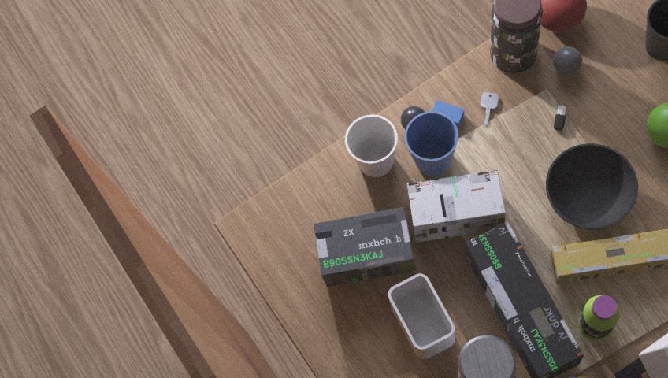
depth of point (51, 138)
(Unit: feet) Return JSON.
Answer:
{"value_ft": 3.7}
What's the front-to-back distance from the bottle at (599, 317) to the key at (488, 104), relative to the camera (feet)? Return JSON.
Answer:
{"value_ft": 0.7}
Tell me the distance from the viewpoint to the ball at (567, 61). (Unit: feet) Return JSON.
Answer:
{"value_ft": 5.2}
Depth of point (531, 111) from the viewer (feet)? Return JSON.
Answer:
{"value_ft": 5.2}
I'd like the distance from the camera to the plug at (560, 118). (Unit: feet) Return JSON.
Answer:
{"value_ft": 5.2}
